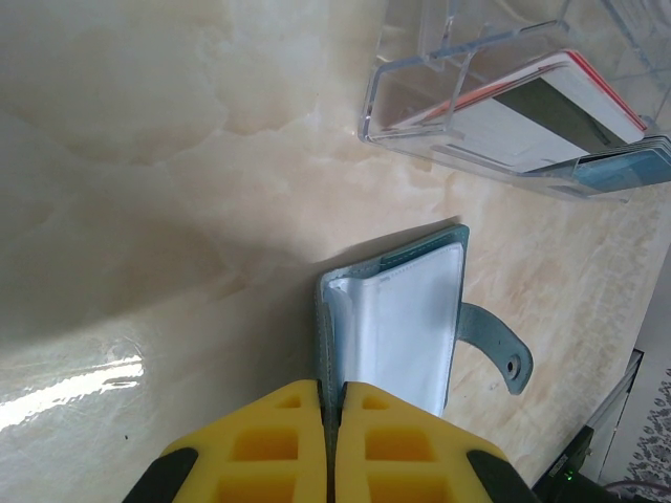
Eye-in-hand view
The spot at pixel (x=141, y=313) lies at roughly 4.1 inches from the camera.
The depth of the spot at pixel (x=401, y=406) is 3.1 inches.
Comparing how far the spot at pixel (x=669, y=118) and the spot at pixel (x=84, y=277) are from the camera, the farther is the spot at pixel (x=669, y=118).
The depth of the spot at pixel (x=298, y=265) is 5.2 inches.
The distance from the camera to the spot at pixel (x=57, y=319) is 3.6 inches.
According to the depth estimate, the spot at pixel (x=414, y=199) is 6.3 inches from the camera.
